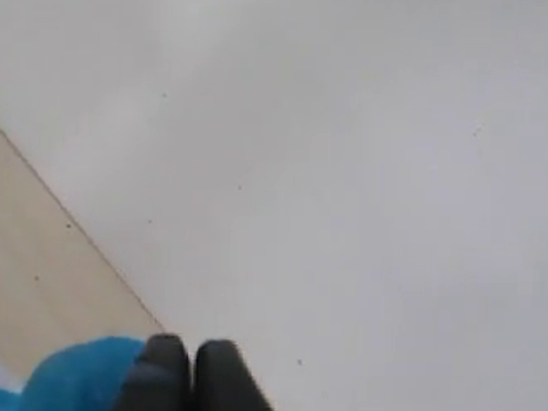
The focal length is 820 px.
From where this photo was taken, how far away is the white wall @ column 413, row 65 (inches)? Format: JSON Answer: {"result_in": 14.9}
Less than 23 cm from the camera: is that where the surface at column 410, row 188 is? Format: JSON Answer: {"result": false}
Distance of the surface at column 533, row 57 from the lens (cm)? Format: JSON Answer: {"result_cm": 35.5}
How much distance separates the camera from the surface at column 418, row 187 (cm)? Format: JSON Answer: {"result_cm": 40.5}
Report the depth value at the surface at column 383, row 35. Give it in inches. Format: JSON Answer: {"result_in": 14.9}
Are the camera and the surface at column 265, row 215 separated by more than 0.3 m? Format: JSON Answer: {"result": true}
